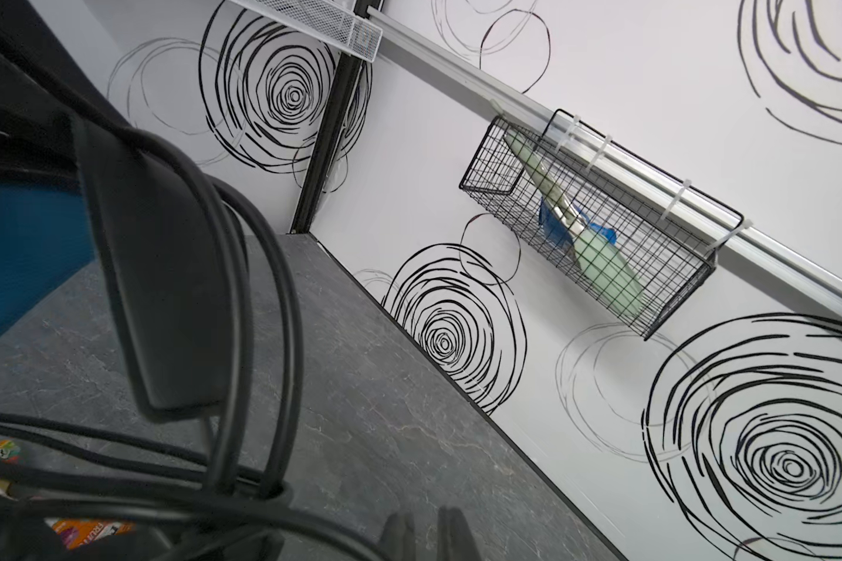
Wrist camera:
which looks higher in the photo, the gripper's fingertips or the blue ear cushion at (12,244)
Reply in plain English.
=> The blue ear cushion at (12,244) is higher in the photo.
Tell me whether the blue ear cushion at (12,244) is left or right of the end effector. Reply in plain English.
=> In the photo, the blue ear cushion at (12,244) is found to the left of the gripper.
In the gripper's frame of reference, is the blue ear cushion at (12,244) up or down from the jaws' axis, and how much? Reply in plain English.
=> The gripper's vertical error to the blue ear cushion at (12,244), expressed in its own frame, is 1.5 inches up.
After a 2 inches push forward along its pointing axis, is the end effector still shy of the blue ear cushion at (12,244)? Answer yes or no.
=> Yes.
